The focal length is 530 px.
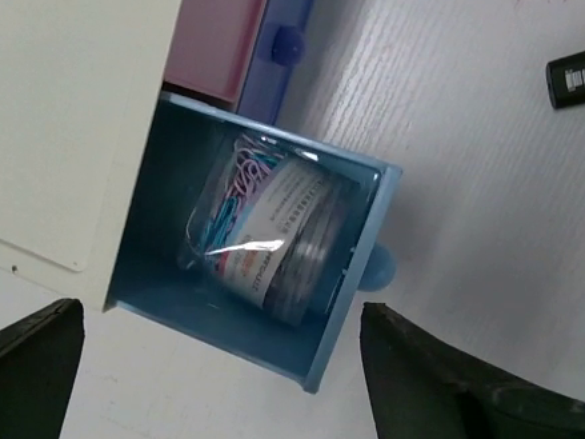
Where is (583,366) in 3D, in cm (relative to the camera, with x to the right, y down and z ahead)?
(15.8, 8.0, 29.6)

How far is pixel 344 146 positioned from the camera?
0.308 meters

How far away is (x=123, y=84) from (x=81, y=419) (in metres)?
0.294

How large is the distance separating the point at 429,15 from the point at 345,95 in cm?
5.9

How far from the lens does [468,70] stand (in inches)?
11.50

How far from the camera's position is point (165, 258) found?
20.6 cm

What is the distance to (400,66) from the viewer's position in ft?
0.978

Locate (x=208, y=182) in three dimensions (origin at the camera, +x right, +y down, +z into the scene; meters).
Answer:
(-0.032, -0.014, 0.195)

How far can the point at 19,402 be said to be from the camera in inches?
3.97

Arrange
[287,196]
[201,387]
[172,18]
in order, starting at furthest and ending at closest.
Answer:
1. [201,387]
2. [287,196]
3. [172,18]

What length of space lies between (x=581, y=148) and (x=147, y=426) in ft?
1.035

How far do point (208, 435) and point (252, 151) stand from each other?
235mm

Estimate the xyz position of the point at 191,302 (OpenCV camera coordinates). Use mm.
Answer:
(-37, 30, 187)

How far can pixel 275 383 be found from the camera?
0.330 meters

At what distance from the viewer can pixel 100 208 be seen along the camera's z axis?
0.546ft

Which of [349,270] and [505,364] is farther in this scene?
[505,364]

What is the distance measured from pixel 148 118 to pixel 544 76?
0.217 m

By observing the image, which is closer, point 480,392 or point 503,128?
point 480,392

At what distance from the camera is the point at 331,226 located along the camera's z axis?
176mm

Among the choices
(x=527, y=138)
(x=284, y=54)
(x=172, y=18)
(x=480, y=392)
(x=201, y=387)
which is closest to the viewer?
(x=480, y=392)

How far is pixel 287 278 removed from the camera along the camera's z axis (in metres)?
0.177

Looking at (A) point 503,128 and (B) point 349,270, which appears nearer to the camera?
(B) point 349,270
